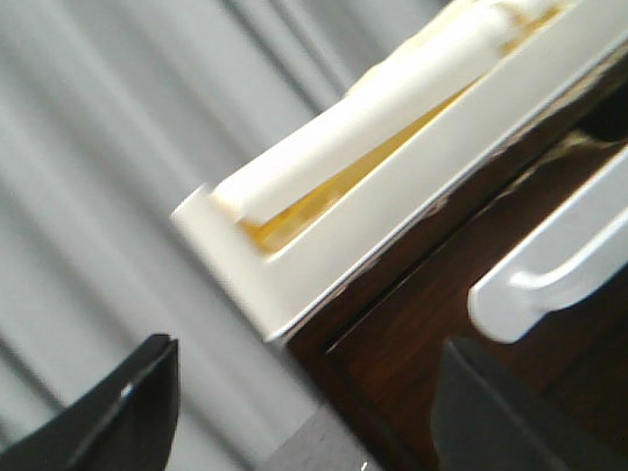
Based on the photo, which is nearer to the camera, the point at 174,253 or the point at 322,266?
the point at 322,266

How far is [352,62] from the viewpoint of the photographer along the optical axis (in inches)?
30.34

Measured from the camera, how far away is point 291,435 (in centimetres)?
79.5

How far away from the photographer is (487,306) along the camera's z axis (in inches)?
9.60

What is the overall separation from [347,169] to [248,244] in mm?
56

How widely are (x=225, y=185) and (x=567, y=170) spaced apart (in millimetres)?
148

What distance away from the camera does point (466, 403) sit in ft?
0.322

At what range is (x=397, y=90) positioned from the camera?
0.253 m

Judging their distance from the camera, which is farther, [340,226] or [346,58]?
[346,58]

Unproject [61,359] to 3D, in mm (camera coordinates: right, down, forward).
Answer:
(-326, 160, 751)

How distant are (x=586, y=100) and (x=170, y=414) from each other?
21.5cm

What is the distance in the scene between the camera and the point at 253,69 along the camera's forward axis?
2.453ft

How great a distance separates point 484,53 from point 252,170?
114 millimetres

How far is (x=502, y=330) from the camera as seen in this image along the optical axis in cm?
24.6

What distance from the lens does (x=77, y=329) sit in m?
0.756

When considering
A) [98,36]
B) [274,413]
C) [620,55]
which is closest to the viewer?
[620,55]

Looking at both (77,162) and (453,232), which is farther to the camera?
(77,162)

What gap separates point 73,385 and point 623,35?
2.394 feet

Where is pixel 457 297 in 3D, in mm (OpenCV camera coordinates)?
(61, 27, 248)

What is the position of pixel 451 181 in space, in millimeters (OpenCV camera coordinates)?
(60, -24, 252)

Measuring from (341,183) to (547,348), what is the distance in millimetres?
114

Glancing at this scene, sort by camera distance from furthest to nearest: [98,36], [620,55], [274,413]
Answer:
[274,413]
[98,36]
[620,55]

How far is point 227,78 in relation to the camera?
2.487 feet
